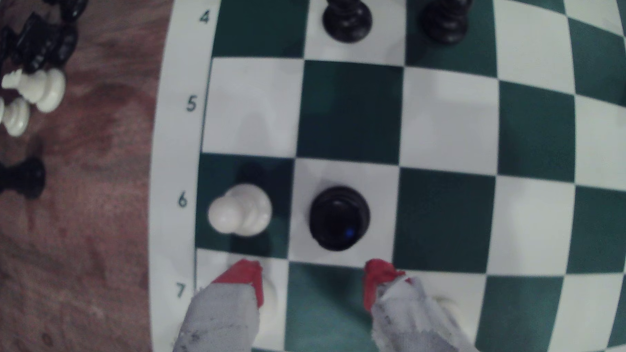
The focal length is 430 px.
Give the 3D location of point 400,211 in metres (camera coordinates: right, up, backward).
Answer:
(0.030, -0.012, -0.146)

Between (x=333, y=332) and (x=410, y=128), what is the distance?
3.12 inches

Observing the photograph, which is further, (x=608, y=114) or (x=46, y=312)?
(x=46, y=312)

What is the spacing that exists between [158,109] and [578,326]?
19.6cm

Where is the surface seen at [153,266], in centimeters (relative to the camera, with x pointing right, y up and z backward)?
(-6.4, -3.6, -15.7)

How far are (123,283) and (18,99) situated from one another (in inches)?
4.43

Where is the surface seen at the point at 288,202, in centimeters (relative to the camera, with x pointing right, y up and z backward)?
(-0.9, -0.9, -15.0)

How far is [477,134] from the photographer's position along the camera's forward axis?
5.63 inches

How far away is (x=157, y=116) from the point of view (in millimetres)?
157

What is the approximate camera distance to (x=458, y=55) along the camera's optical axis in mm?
144

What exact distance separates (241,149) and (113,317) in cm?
9.6

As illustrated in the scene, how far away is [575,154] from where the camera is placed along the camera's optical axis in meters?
0.138

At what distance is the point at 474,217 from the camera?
143 mm

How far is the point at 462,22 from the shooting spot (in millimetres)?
138

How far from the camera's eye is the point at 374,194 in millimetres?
147

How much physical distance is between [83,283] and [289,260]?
0.100m

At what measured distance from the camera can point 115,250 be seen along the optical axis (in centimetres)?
15.9

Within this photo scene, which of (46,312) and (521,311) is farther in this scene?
(46,312)

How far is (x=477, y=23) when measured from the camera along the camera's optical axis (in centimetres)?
14.3

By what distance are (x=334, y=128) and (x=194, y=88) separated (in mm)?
56
